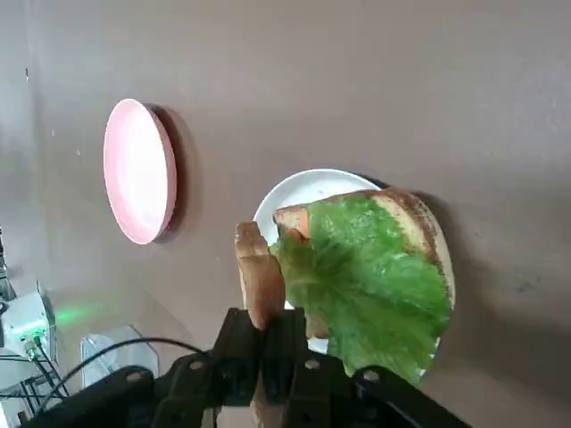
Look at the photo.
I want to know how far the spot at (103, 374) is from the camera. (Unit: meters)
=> 0.534 m
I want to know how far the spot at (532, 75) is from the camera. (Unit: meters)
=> 0.184 m
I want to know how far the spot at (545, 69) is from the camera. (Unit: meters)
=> 0.180 m
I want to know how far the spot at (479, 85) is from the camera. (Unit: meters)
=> 0.202 m
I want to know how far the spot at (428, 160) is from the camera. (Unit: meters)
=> 0.228 m
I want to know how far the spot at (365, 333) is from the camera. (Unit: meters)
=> 0.209 m
